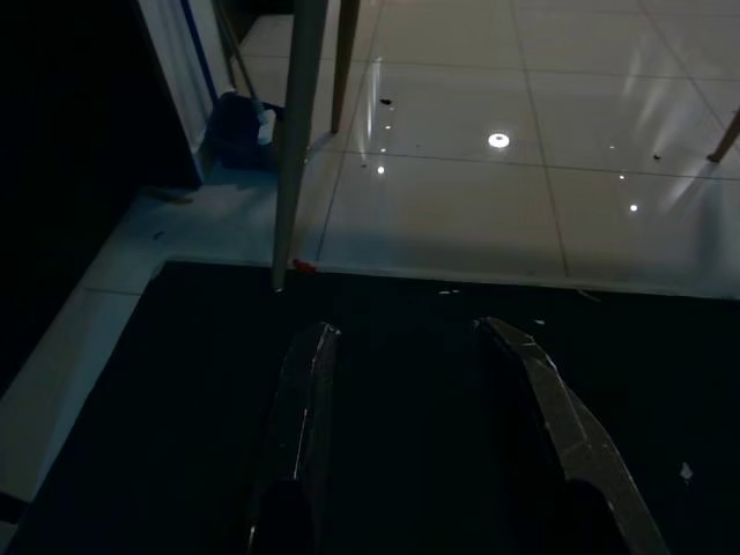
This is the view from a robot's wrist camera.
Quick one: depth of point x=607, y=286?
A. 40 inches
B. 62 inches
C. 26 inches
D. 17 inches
A.
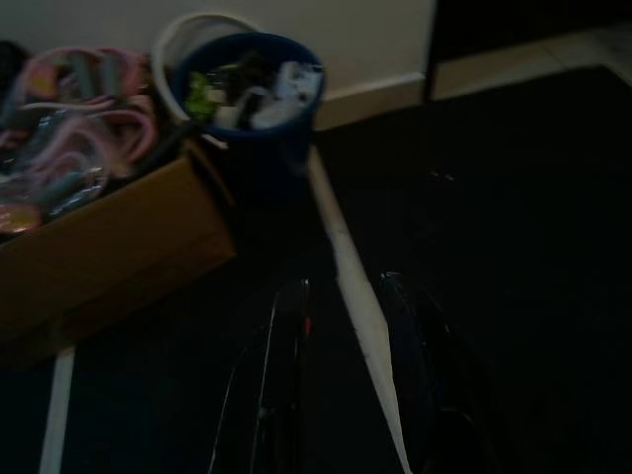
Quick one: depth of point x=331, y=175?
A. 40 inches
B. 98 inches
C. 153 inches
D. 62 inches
A.
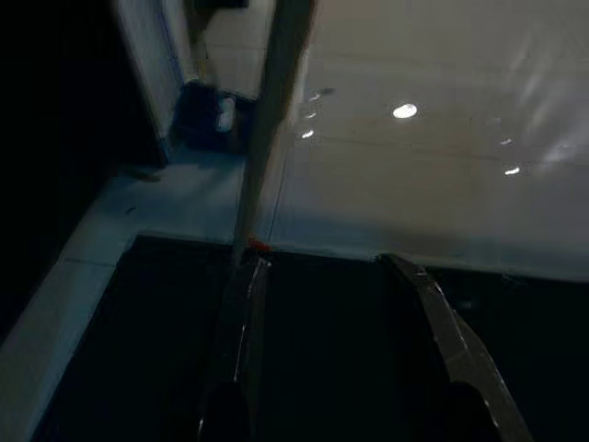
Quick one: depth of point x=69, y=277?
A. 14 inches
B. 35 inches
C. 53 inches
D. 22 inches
B.
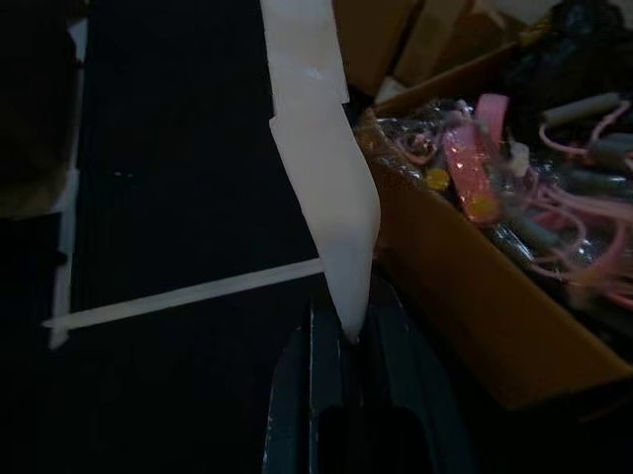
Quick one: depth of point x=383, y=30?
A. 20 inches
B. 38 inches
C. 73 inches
B.
